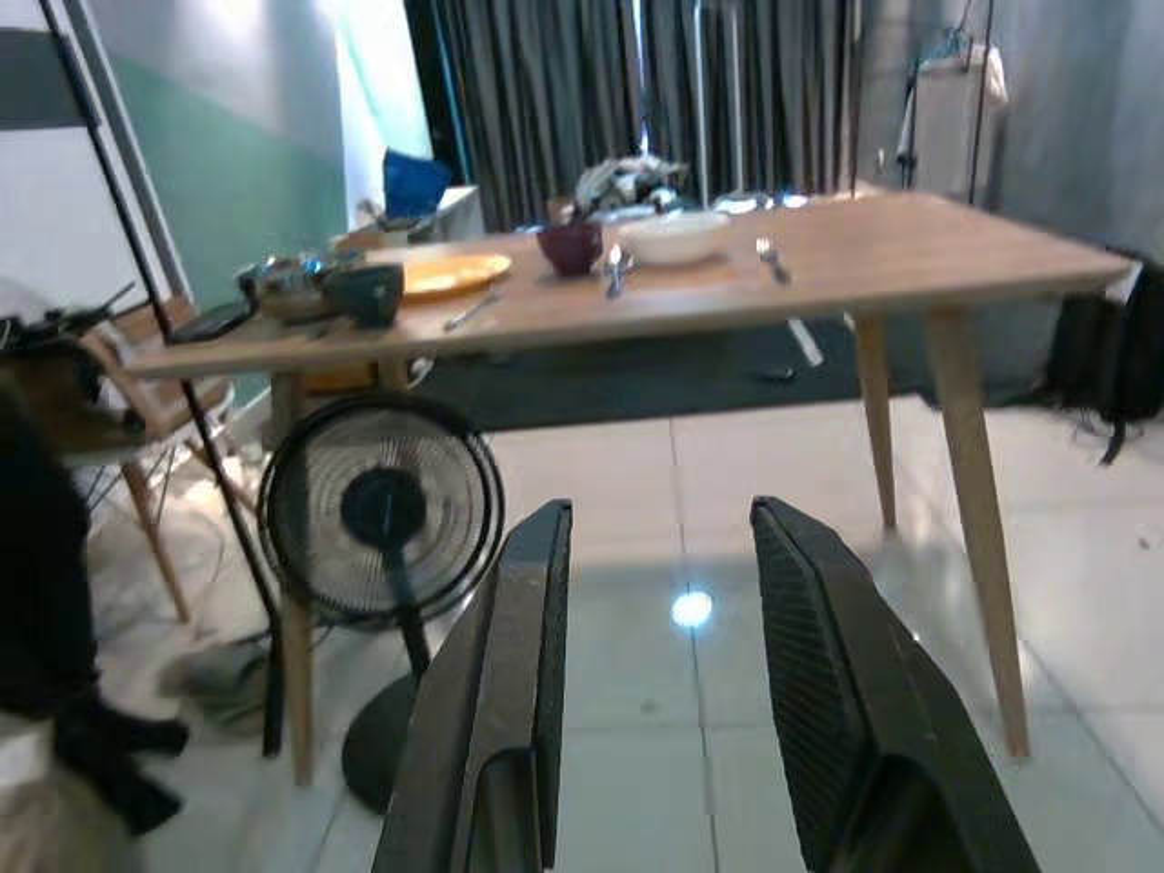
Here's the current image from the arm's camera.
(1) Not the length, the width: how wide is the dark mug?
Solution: My estimate is 8.7 cm.
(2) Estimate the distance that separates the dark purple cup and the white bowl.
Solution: My estimate is 13.4 cm.
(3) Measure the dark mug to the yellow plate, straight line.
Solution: Close to 16.9 cm.
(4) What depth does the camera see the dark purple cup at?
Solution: Approximately 92.5 cm.
